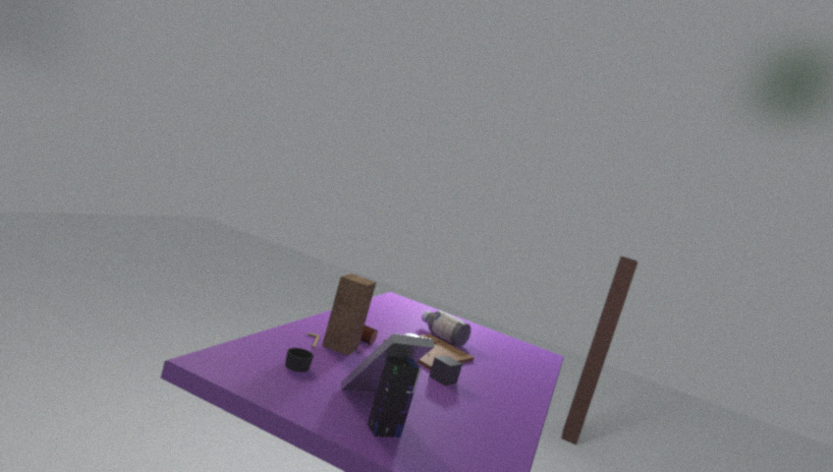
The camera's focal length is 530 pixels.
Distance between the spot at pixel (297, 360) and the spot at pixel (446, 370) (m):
0.281
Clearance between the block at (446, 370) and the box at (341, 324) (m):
0.150
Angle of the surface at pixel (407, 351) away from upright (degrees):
44
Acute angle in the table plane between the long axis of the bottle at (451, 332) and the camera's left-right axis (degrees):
42
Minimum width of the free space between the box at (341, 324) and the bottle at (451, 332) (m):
0.267
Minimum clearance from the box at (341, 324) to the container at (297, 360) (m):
0.101
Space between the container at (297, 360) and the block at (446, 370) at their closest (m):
0.236
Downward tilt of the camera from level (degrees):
6
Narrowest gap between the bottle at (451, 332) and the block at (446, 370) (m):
0.190
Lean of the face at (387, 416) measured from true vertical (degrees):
0
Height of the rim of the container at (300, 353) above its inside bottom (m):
0.021
